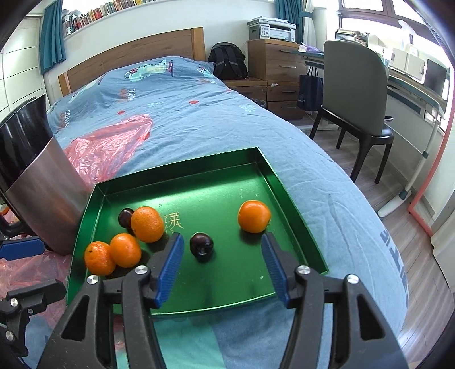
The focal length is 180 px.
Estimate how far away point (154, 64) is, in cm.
99.2
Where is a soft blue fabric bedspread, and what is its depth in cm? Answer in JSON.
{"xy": [198, 117], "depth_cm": 49.2}
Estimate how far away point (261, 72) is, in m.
1.32
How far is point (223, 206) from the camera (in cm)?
24.2
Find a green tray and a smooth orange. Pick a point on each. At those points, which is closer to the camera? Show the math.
Green tray: at (196, 195), depth ≈ 26.0 cm
Smooth orange: at (253, 218), depth ≈ 19.3 cm
Comparison: 19.3 < 26.0
Closer: smooth orange
